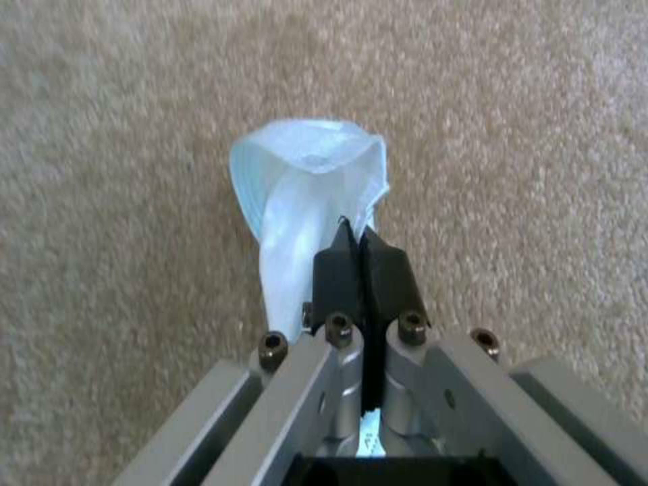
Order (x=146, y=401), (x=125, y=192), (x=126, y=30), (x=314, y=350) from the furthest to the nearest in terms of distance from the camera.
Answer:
(x=126, y=30)
(x=125, y=192)
(x=146, y=401)
(x=314, y=350)

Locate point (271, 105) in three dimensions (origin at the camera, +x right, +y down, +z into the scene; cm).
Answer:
(-3.0, -5.7, 18.1)

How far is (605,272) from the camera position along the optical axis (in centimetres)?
16.4

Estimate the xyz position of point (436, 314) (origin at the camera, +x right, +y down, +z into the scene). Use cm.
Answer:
(5.0, 2.4, 14.8)

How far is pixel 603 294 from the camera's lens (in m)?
0.159

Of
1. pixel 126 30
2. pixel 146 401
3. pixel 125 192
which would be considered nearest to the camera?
pixel 146 401

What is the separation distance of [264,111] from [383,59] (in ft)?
0.259

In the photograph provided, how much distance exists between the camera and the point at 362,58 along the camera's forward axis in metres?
0.200

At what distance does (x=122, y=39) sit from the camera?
0.616 feet

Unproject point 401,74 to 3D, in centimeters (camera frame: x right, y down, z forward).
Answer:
(4.6, -7.7, 19.9)

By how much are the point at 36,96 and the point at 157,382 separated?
136 millimetres

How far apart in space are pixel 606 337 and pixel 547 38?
15.9 cm

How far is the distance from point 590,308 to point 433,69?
13.0 centimetres

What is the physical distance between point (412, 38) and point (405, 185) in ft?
0.290

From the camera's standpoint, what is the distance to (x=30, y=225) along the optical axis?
0.146 metres

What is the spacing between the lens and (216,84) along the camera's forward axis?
18.3 cm

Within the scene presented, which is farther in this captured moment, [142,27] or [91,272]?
[142,27]

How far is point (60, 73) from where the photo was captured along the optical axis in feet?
0.577

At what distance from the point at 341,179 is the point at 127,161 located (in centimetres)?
10.7

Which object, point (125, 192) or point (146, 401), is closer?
point (146, 401)

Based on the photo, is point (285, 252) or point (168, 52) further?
point (168, 52)

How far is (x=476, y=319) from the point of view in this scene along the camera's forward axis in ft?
0.488

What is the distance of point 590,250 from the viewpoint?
16.7cm
